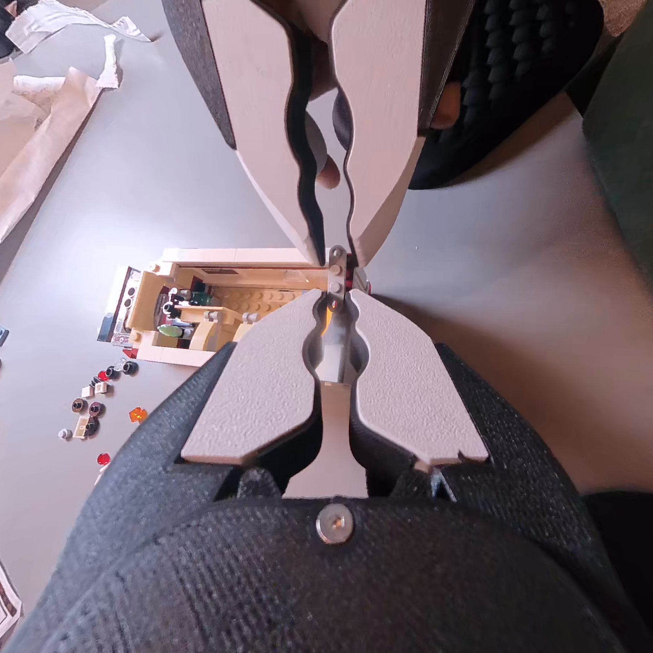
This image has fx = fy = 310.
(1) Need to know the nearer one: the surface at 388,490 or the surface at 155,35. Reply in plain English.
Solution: Comparing how far the surface at 388,490 and the surface at 155,35 are from the camera, the nearer is the surface at 388,490.
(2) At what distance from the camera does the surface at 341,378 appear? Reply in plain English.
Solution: From the look of it, the surface at 341,378 is 139 mm from the camera.
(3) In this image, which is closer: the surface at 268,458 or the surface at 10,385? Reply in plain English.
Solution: Between the surface at 268,458 and the surface at 10,385, the one that comes first in depth is the surface at 268,458.
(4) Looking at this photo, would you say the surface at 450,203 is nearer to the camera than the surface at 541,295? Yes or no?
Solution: No
